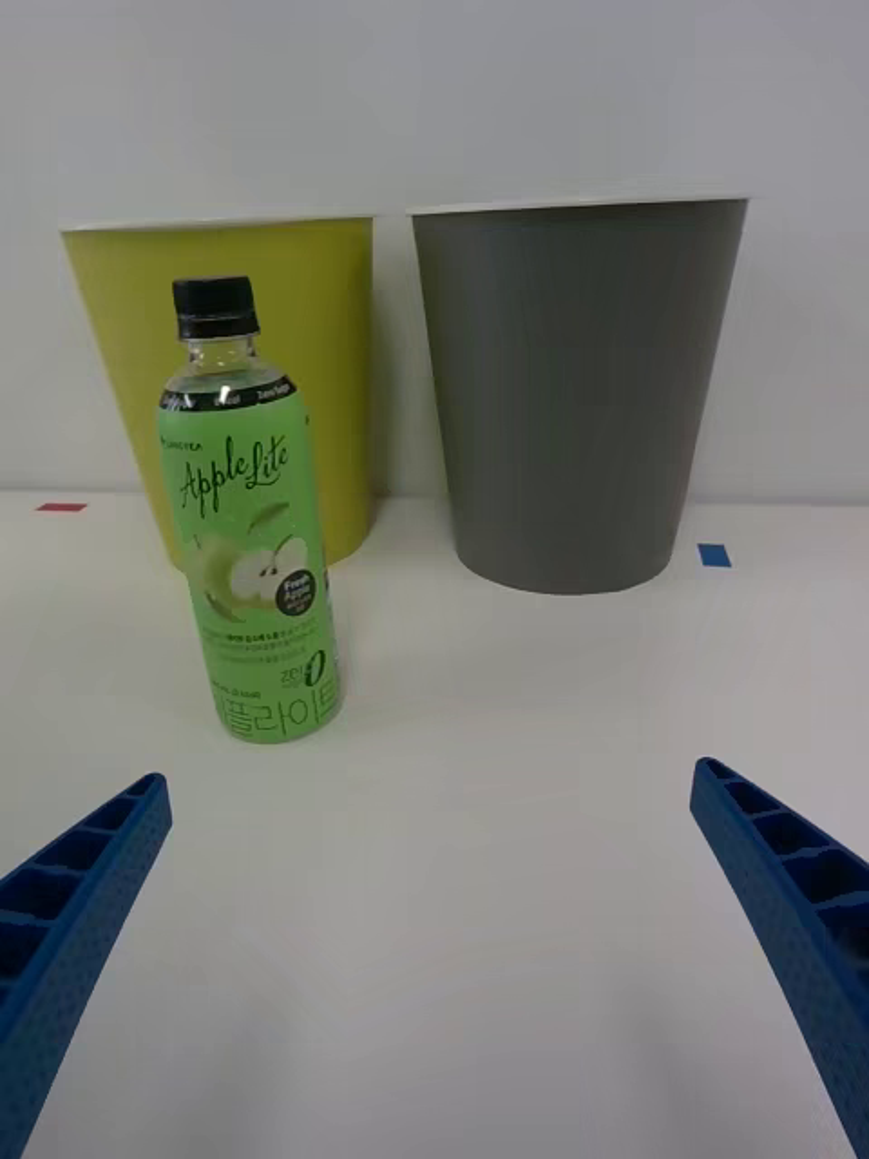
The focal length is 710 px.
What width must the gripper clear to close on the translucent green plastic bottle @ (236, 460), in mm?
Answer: 58 mm
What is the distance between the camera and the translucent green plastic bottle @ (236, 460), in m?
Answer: 0.277 m
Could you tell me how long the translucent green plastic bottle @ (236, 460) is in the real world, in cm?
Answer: 20.5 cm
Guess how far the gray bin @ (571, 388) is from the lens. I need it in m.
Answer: 0.400 m
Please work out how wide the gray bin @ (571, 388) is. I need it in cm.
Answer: 16.4 cm
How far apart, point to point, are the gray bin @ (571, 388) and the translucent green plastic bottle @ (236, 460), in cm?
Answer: 20.7 cm
